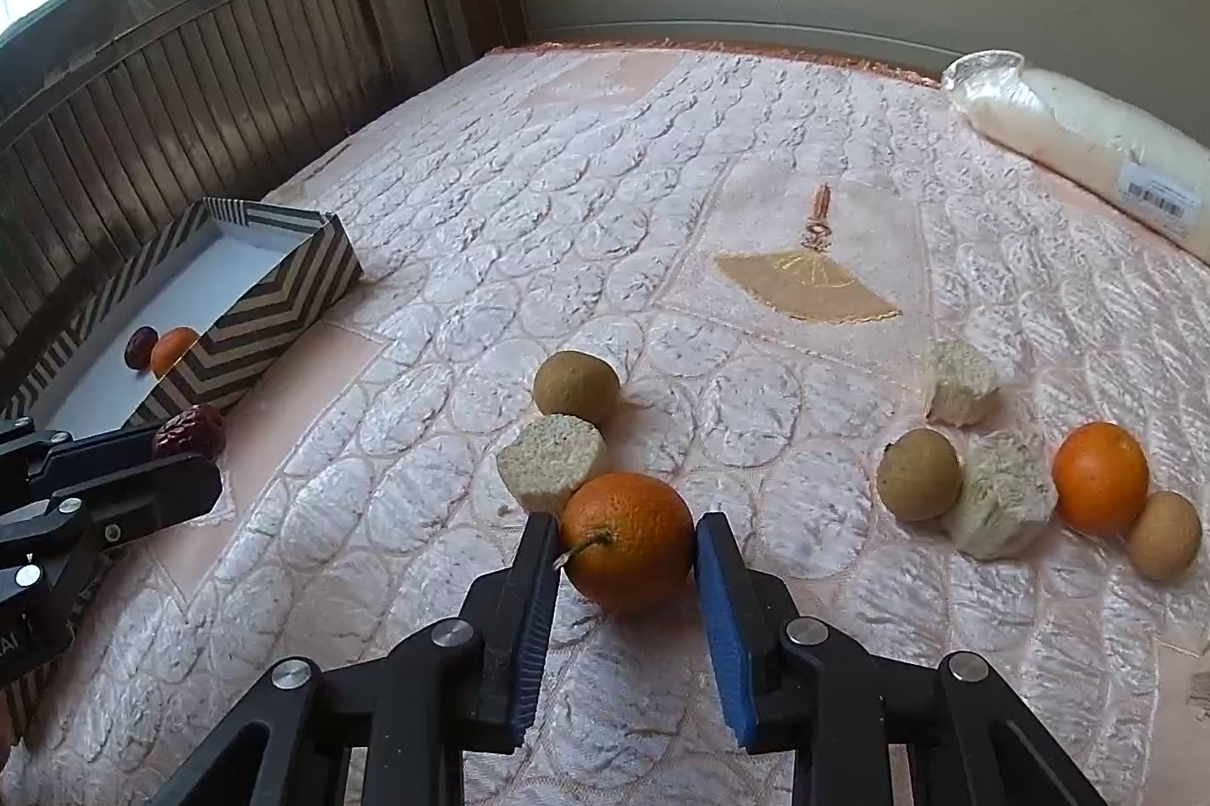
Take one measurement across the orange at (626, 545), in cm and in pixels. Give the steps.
True span ≈ 3.1 cm
Edges: (626, 473), (626, 611)
Apparent span = 611 - 473 = 138 px
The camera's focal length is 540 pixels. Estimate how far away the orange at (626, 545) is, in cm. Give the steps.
Distance from the camera = focal length · true span / apparent span = 540 · 3.1 / 138 = 12.1 cm
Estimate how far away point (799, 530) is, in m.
0.135
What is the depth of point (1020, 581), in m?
0.111
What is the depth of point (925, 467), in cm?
12.0
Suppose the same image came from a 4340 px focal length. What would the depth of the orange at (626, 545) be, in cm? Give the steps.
Distance from the camera = focal length · true span / apparent span = 4340 · 3.1 / 138 = 97.5 cm
